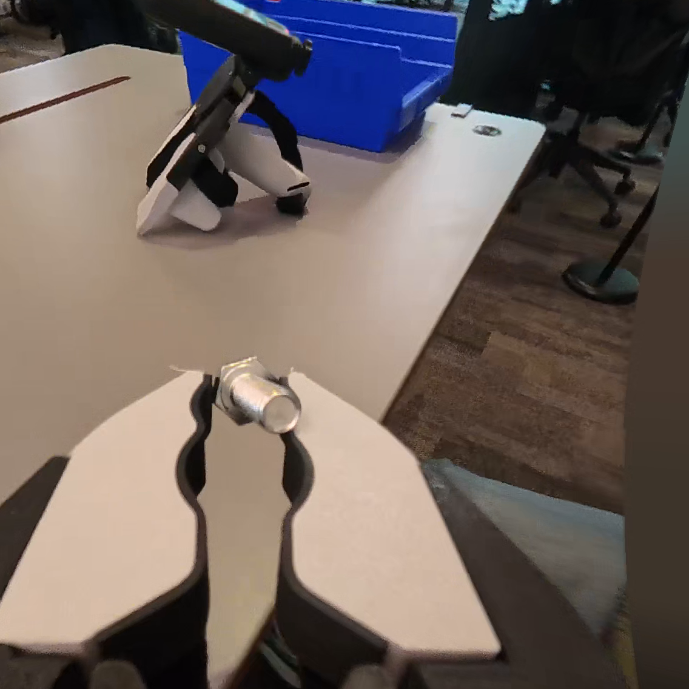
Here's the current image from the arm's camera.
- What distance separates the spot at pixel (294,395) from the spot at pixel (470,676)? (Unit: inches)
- Roughly 2.5 inches.
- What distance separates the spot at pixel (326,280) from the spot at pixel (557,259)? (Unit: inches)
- Roughly 74.9 inches.
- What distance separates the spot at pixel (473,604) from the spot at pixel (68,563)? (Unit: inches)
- Roughly 2.3 inches.
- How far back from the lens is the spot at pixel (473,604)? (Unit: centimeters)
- Roughly 6.9 centimeters.
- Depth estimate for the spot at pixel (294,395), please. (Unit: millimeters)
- Roughly 108 millimeters.
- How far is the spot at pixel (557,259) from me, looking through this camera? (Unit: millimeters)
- Roughly 2113 millimeters.
